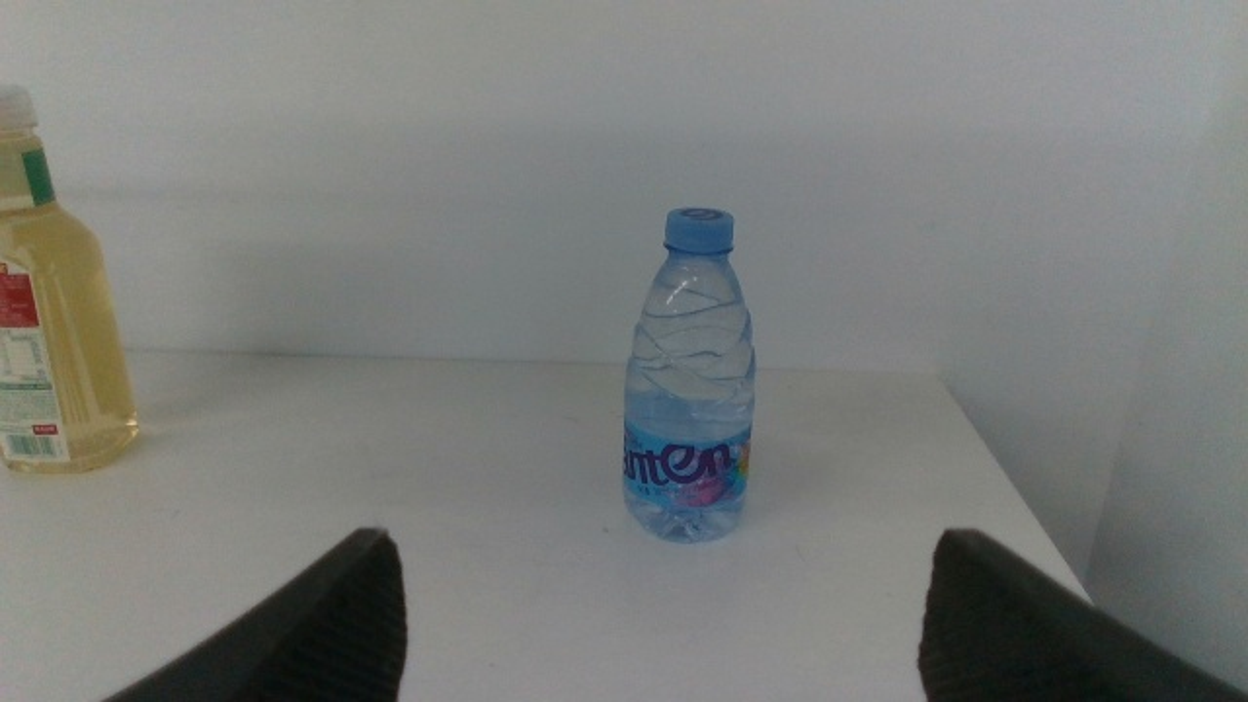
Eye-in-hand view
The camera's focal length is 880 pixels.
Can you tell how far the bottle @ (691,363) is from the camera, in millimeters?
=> 428 mm
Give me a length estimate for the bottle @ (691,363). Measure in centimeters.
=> 16.9 cm
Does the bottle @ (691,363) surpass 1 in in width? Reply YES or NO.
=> YES
